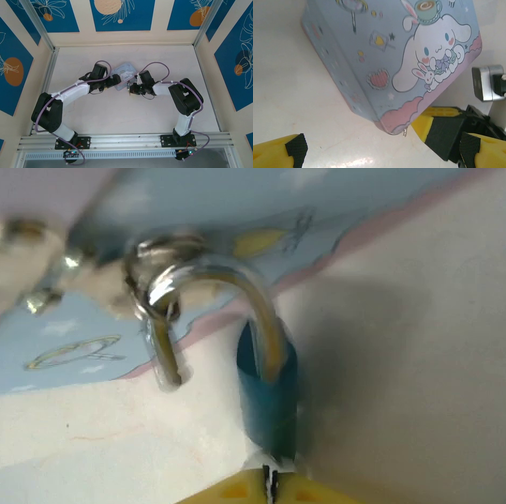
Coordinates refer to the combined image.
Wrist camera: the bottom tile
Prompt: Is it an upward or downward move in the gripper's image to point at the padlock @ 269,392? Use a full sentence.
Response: To aim directly at the padlock @ 269,392, the end effector must shift, in its own camera frame, up.

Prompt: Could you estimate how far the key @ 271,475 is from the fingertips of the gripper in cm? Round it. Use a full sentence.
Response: Measured at the fingertips, my distance to the key @ 271,475 is 1 cm.

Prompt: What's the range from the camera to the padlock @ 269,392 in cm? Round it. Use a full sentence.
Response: As far as I can tell, the padlock @ 269,392 is 8 cm from the camera.

